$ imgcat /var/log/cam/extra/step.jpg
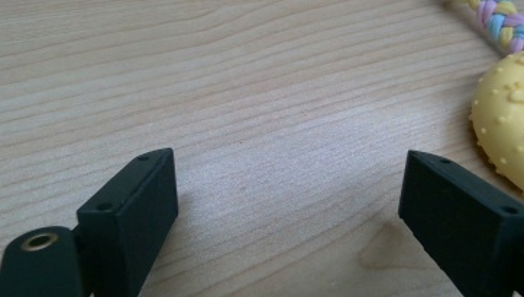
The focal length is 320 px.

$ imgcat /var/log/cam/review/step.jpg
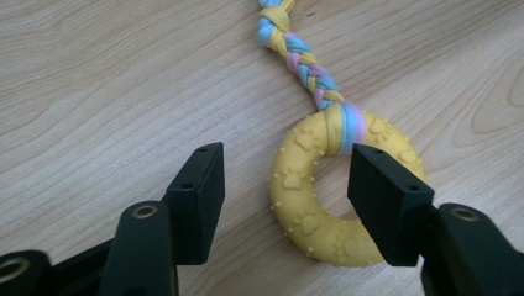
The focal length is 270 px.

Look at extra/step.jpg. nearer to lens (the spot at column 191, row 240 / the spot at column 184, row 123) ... spot at column 191, row 240
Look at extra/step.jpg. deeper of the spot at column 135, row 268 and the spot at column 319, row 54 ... spot at column 319, row 54
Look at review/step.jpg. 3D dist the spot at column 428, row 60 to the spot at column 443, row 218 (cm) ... 12.7
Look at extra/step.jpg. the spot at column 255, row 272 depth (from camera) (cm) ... 9.6
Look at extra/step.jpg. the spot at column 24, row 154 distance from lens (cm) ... 11.0
